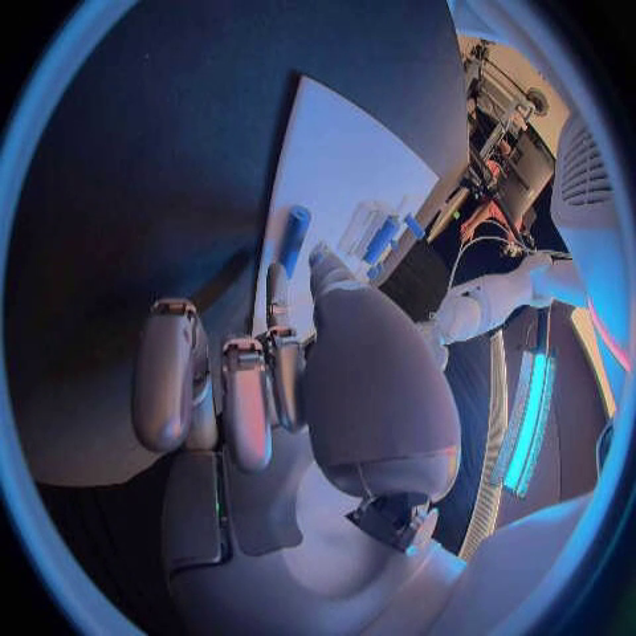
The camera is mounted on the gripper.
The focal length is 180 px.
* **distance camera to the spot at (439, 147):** 0.180m.
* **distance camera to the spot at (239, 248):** 0.110m.
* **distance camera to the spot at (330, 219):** 0.151m.
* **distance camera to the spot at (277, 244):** 0.128m.
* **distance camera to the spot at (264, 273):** 0.142m.
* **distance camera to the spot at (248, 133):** 0.062m.
